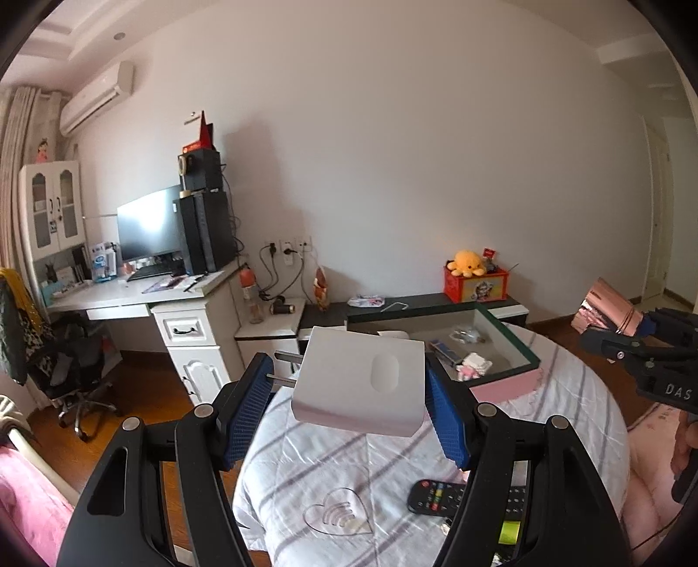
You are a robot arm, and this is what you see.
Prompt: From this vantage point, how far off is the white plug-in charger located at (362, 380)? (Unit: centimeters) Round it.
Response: I'd say 9 centimeters.

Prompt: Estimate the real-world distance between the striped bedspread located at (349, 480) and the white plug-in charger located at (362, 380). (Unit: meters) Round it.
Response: They're about 0.23 meters apart.

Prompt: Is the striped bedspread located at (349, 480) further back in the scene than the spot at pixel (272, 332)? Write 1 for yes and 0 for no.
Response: 0

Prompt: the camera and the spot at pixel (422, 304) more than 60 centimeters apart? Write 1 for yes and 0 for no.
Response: 1

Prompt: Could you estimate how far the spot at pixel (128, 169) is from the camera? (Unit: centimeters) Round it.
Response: I'd estimate 121 centimeters.

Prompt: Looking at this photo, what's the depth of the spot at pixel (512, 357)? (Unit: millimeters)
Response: Maybe 367 millimeters.

